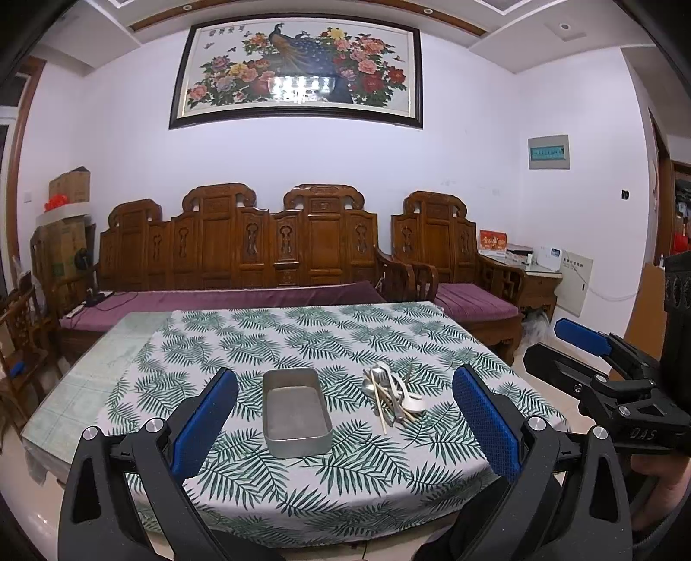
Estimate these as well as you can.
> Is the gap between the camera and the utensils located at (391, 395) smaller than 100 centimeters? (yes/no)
Yes
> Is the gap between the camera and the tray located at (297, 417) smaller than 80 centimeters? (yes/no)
Yes
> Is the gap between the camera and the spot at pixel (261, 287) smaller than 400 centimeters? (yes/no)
Yes
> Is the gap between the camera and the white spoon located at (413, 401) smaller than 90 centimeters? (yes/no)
Yes
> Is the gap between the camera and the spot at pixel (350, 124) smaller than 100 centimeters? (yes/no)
No
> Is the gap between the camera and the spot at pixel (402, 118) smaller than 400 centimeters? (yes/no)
Yes
